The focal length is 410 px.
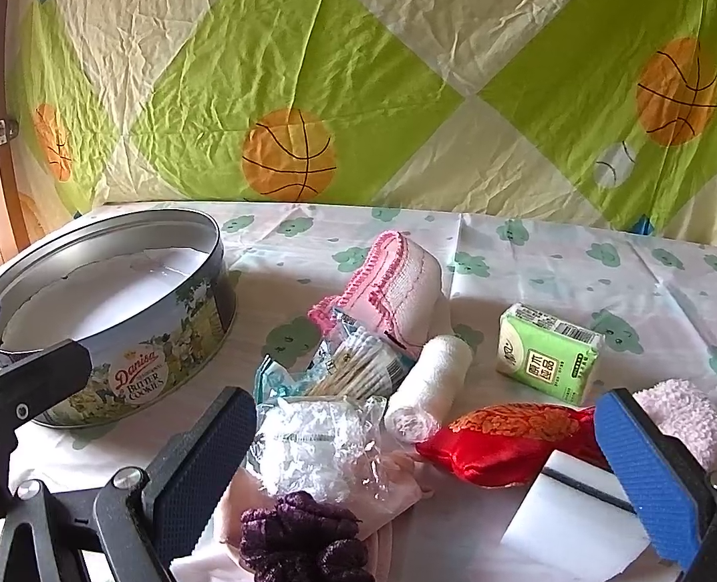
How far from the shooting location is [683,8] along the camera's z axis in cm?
31.0

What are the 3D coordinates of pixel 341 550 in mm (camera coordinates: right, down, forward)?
(-11, 105, 142)

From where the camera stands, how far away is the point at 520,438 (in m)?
0.16

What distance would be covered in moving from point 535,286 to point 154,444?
35.5 centimetres

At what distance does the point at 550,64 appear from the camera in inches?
16.34

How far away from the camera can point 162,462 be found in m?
0.08

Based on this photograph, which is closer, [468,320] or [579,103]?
[468,320]

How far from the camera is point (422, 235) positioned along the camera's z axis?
1.644 feet

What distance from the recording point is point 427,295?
303 mm

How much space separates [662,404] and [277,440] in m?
0.22

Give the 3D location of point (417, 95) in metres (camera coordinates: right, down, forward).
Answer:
(0.069, -0.246, 0.474)

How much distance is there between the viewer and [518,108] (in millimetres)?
461

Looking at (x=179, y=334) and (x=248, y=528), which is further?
(x=179, y=334)

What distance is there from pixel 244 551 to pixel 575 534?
0.14 metres

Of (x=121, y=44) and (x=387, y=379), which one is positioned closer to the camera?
(x=387, y=379)

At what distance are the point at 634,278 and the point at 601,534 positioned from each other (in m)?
0.35

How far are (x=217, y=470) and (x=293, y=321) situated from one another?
0.26 metres

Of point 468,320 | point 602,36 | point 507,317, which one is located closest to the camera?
point 507,317

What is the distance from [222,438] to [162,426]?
187 millimetres

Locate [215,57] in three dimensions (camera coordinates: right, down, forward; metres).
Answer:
(-0.218, -0.325, 0.495)

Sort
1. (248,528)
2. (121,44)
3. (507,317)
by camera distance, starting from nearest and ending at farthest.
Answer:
(248,528) → (507,317) → (121,44)

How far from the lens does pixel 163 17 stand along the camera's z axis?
1.558 ft

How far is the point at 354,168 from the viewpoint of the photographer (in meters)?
0.56
